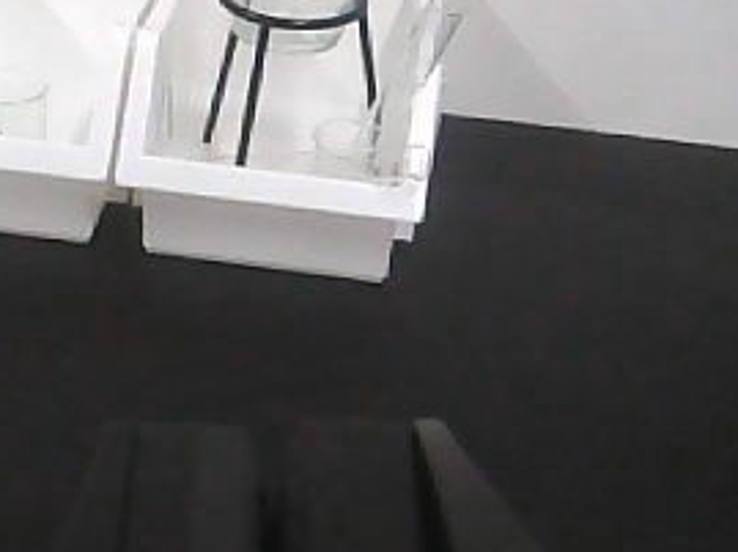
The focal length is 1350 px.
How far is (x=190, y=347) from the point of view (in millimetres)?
649

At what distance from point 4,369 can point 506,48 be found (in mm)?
403

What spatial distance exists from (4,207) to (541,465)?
11.90 inches

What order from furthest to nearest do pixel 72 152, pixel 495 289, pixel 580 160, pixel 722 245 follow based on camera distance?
pixel 580 160 > pixel 722 245 > pixel 495 289 > pixel 72 152

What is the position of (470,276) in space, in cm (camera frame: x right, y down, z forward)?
(5.4, 0.0, 73.3)

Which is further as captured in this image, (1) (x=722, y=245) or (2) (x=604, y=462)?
(1) (x=722, y=245)

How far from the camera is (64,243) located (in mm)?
707

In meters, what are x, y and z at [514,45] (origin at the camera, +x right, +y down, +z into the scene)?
(0.093, -0.148, 0.864)

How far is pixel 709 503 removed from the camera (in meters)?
0.606

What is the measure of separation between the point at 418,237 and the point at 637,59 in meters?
0.214

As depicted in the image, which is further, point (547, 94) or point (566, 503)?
point (547, 94)

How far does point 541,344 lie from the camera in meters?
0.688

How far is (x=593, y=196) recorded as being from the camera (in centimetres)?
82.4

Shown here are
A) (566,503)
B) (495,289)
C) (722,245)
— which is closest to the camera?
(566,503)

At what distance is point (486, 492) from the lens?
10.7 centimetres

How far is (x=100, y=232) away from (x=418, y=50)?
19.6cm

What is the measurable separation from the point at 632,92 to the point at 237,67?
0.877 ft

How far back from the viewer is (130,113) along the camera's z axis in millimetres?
665

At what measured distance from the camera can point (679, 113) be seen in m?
0.886

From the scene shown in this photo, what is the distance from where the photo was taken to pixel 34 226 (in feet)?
2.306

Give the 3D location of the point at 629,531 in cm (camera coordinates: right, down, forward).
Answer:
(10.7, 10.5, 58.5)

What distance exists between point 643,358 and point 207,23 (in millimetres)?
304

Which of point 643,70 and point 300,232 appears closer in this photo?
point 300,232
